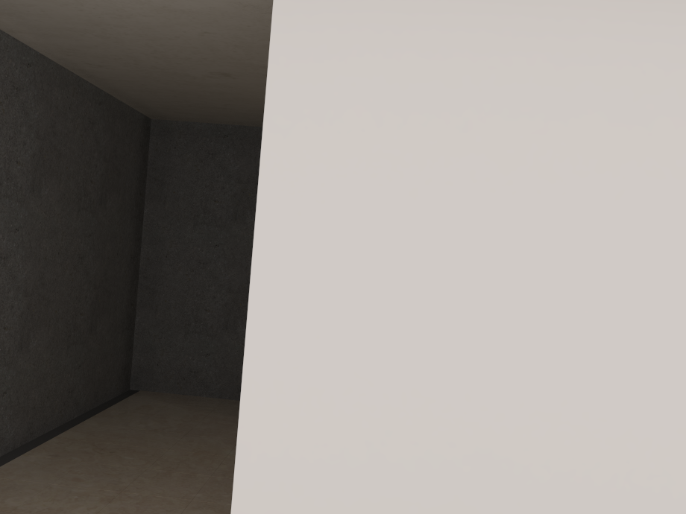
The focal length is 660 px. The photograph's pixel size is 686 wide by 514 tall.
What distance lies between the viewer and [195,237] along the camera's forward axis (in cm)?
603

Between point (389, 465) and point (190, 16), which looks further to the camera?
point (190, 16)

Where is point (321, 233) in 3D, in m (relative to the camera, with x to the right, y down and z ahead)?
(-0.07, -0.08, 2.16)

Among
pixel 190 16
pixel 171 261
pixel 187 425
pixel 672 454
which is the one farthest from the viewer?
pixel 171 261

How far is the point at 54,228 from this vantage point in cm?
445

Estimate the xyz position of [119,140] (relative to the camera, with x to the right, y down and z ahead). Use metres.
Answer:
(-1.82, -0.95, 5.39)

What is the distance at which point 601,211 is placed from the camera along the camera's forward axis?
2.10 meters

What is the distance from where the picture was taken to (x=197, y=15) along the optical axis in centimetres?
318

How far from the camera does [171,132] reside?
604 centimetres

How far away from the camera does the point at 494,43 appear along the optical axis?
2121 millimetres

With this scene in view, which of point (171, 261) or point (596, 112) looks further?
point (171, 261)

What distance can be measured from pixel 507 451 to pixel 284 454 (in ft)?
2.37

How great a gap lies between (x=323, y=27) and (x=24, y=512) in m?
2.75

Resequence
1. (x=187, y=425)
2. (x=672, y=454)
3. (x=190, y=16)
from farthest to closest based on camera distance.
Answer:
(x=187, y=425) → (x=190, y=16) → (x=672, y=454)

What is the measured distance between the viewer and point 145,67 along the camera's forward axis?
167 inches

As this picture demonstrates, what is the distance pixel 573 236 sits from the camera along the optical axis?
6.91ft

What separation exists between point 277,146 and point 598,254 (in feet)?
3.56

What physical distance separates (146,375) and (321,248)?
4.42 meters

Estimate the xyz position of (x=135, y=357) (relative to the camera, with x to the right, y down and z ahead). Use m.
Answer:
(-1.92, 0.93, 6.06)

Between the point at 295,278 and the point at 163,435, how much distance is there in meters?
3.06

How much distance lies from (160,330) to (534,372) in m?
4.56

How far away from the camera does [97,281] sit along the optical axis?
17.0ft

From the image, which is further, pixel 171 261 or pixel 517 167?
pixel 171 261
